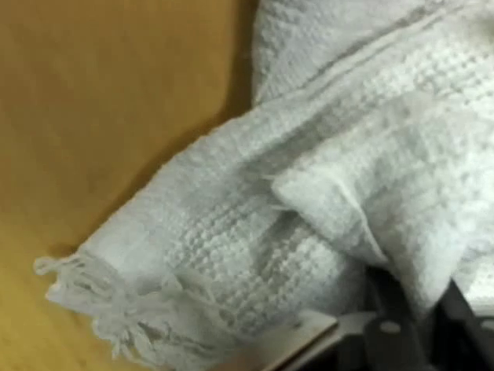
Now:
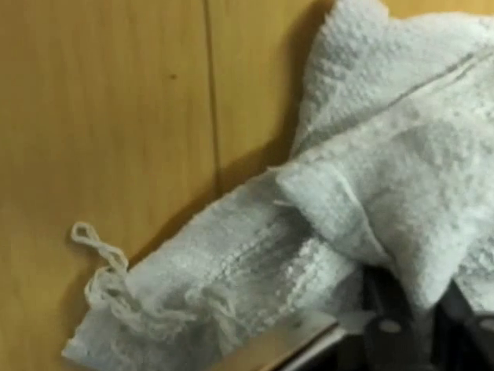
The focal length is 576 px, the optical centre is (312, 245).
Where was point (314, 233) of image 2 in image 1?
moved
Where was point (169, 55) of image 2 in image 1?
hidden
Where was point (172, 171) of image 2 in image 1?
hidden
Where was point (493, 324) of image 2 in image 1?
on the gripper
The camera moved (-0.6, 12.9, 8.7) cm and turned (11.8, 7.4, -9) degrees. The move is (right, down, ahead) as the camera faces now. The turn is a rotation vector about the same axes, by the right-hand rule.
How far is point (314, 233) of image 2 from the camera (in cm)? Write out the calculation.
Match in image 1: it moved, so can't triangulate
Estimated depth: about 15.6 cm
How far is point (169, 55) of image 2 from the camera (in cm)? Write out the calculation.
Match in image 1: hidden, so can't triangulate
Estimated depth: about 15.0 cm
